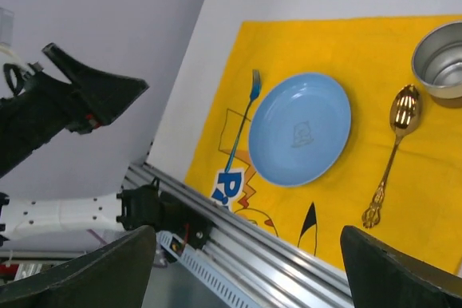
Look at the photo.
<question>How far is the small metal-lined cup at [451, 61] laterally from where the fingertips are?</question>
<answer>24.6 centimetres right</answer>
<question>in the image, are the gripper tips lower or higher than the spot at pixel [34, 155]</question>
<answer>lower</answer>
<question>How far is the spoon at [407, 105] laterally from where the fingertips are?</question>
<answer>20.8 centimetres right</answer>
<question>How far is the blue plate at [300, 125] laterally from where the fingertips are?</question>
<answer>8.3 centimetres right</answer>
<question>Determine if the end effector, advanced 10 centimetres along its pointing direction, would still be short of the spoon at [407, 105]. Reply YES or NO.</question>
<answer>YES</answer>
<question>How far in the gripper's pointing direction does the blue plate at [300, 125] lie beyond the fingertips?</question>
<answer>34.9 centimetres</answer>
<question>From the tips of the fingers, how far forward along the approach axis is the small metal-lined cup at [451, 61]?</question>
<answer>28.1 centimetres</answer>
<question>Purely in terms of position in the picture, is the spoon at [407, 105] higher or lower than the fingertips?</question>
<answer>higher</answer>
